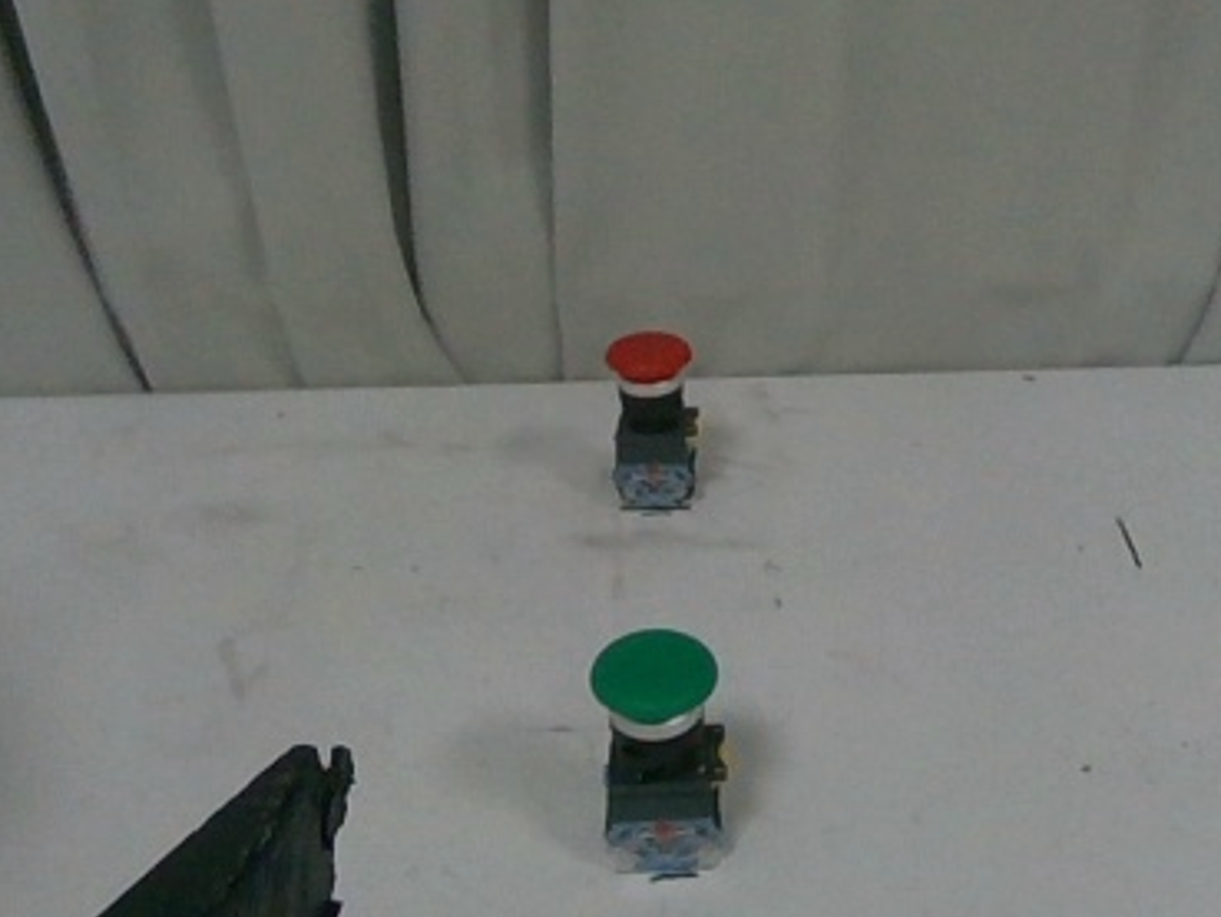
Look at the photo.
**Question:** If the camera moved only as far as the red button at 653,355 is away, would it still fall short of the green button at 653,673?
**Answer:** no

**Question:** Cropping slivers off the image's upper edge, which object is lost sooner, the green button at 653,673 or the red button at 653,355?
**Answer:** the red button

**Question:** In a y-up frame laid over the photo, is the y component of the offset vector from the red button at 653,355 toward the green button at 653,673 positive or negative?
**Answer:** negative

